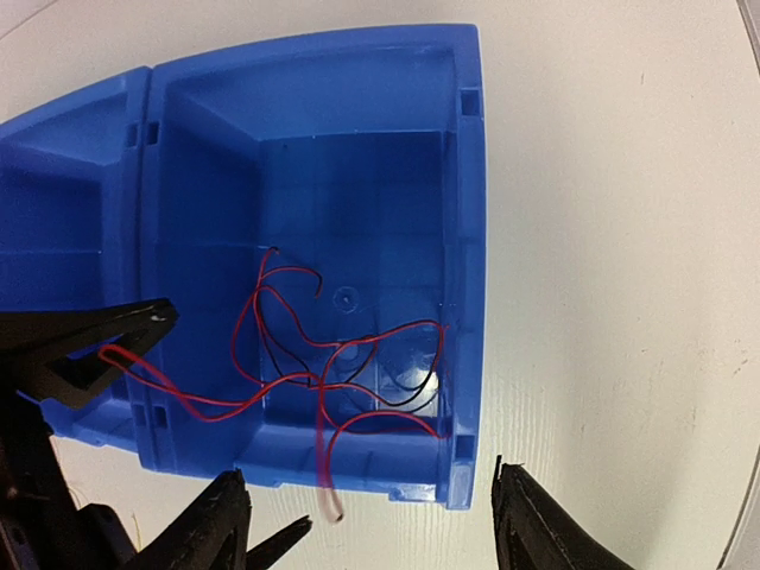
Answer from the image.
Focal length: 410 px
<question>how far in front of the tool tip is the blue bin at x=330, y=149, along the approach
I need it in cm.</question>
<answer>Close to 21.4 centimetres.</answer>
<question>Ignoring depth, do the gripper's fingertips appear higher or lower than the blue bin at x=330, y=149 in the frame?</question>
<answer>The gripper's fingertips are lower in the frame.</answer>
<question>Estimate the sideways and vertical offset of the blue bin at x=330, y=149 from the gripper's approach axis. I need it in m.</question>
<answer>In the end effector's frame, pointing the fingers straight at the blue bin at x=330, y=149 calls for a shift of 0.024 metres left and 0.054 metres up.</answer>
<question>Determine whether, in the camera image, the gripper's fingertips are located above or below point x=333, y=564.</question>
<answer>In the camera image, the gripper's fingertips are above point x=333, y=564.</answer>
